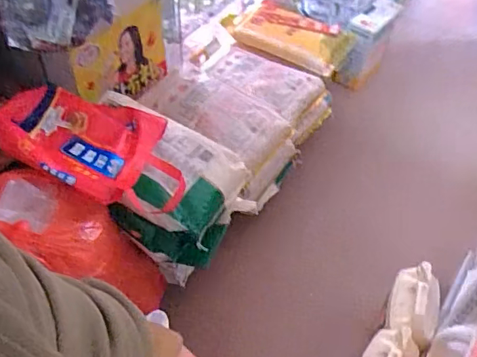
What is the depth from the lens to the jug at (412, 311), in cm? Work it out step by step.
Edges: (430, 264), (418, 347)
Real size across the view ≈ 22.4 cm
Size in pixels = sqrt((430 - 418)^2 + (347 - 264)^2) = 84 px
Focal length ≈ 490 px
Depth = focal length * real size / size in pixels = 490 * 22.4 / 84 = 130.7 cm
